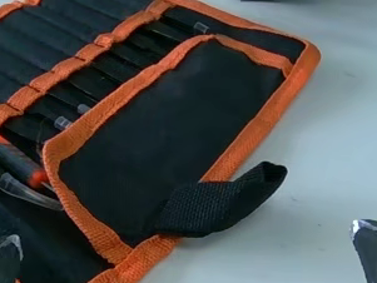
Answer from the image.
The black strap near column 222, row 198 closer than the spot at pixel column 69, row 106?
Yes

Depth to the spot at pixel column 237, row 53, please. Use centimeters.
The camera sees the spot at pixel column 237, row 53 at a depth of 27 cm.

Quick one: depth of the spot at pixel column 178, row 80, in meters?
The estimated depth of the spot at pixel column 178, row 80 from the camera is 0.25 m.

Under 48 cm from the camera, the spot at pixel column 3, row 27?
Yes

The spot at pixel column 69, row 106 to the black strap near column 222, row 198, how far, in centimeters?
Going straight from the spot at pixel column 69, row 106 to the black strap near column 222, row 198 covers 9 cm.

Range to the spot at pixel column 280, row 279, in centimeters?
Along the camera's viewing axis, the spot at pixel column 280, row 279 is 18 cm out.

